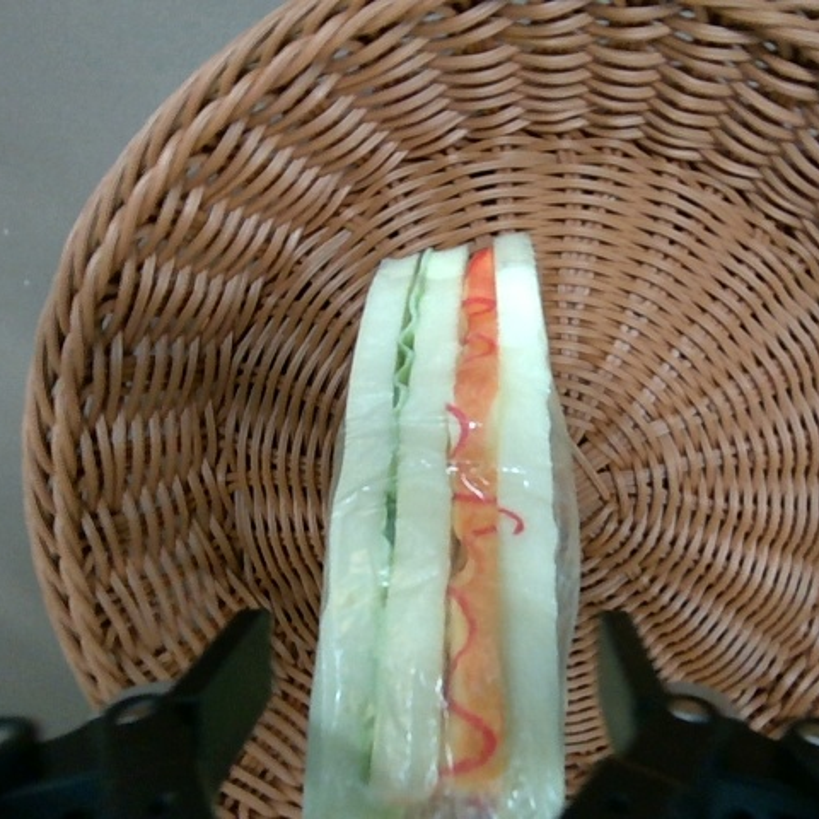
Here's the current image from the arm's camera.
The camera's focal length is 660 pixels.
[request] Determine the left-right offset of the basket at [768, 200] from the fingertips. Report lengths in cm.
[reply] Roughly 9.8 centimeters right for the basket.
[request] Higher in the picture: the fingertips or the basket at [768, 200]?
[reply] In the picture, the basket at [768, 200] appears higher than the fingertips.
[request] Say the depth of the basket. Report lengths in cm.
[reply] 20.1 centimeters from the camera.
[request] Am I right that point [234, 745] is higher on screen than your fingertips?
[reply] No.
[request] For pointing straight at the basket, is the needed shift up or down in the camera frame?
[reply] In the picture, up.
